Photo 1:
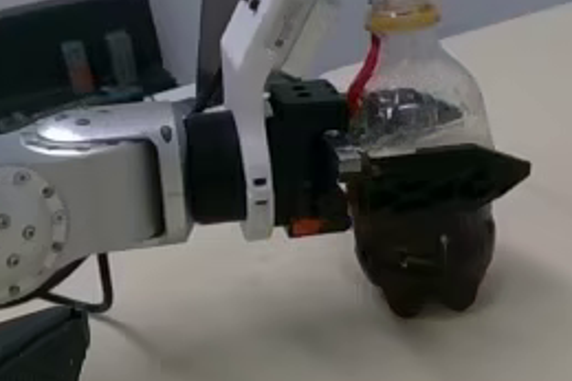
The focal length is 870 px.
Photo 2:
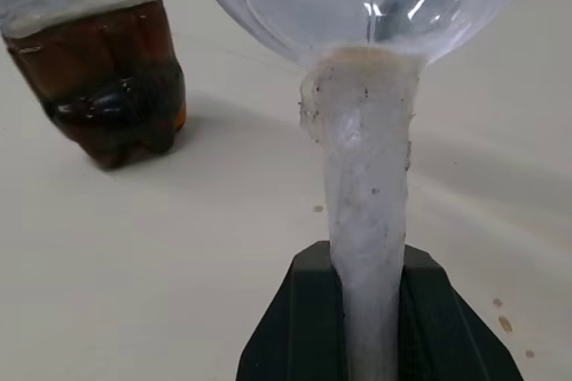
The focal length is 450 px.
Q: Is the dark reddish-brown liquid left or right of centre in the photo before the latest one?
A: right
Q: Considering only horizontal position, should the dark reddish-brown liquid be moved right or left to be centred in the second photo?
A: right
